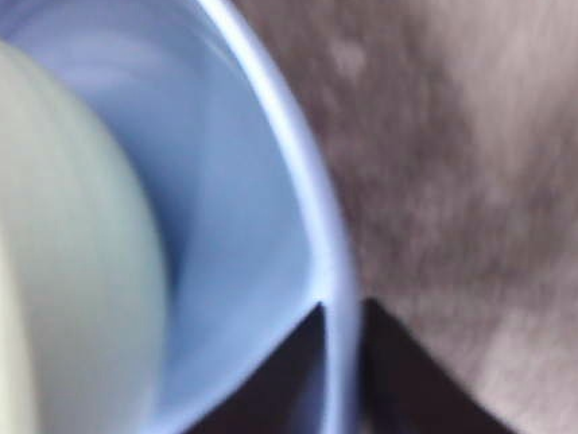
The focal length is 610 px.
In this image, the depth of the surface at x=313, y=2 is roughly 129 mm.
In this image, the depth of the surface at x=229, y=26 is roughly 118 mm.
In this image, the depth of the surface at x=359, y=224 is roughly 134 mm.
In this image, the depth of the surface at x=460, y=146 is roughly 119 mm.
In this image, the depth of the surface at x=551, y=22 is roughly 105 mm.
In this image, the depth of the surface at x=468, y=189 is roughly 119 mm.
